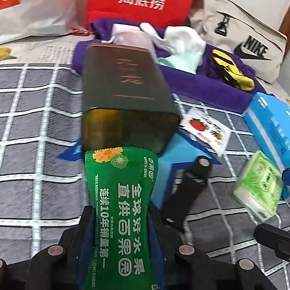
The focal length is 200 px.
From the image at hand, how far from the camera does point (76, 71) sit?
245 millimetres

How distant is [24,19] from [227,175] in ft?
1.300

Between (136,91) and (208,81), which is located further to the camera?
(208,81)

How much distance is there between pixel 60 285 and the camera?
0.057 m

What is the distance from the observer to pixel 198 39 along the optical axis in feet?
0.967

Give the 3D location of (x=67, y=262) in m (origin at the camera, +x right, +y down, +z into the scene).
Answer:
(-0.030, 0.047, 0.067)

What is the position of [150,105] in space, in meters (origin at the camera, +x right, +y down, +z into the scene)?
(0.005, -0.030, 0.155)

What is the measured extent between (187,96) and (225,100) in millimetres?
64

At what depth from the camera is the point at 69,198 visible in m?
0.147

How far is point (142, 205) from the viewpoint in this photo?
0.117 m

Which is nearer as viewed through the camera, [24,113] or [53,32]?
[24,113]

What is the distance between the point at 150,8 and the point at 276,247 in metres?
0.458

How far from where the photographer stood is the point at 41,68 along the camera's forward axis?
0.225 m

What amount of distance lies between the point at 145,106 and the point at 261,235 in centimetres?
13.3

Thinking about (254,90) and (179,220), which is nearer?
(179,220)

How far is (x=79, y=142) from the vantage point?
187mm

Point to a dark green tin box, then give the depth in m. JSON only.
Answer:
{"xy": [127, 97], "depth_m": 0.153}

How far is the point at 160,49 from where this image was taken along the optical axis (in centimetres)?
36.7

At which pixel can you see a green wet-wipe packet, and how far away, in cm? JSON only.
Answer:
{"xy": [123, 212], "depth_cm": 11.3}
